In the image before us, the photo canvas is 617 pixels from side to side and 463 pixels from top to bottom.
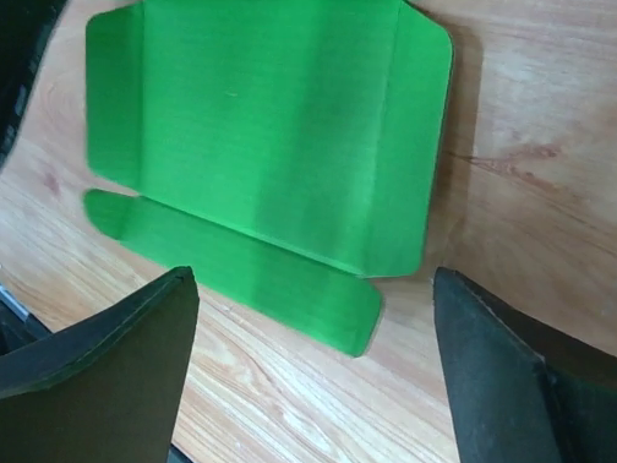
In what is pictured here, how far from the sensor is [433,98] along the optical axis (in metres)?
0.135

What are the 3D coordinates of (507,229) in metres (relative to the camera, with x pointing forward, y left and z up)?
(0.135, -0.052, 0.000)

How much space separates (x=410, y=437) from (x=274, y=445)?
74mm

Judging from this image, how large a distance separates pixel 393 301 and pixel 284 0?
99 mm

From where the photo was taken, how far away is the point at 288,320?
7.25 inches

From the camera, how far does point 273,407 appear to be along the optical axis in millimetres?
221

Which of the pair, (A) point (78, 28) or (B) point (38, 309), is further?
(B) point (38, 309)

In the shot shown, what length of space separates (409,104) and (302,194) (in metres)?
0.048

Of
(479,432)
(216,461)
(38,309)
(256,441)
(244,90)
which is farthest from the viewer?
(38,309)

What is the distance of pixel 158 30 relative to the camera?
20.0 centimetres

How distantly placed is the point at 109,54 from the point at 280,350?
14.1 cm

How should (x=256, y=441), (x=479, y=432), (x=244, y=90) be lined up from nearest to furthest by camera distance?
(x=479, y=432) → (x=244, y=90) → (x=256, y=441)

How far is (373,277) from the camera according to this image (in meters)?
0.162

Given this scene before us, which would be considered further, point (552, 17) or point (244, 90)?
point (244, 90)

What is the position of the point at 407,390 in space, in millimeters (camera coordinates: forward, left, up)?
(172, -32, -52)

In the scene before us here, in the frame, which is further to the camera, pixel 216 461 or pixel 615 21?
pixel 216 461

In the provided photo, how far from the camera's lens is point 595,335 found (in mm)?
128

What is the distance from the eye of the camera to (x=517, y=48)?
0.122 metres

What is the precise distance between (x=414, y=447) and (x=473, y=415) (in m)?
0.075

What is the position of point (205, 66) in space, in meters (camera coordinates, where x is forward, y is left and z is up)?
(0.188, 0.037, 0.059)

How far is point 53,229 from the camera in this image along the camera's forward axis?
0.315 meters

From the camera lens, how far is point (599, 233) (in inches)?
4.77

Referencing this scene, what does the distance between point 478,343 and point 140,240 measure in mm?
164
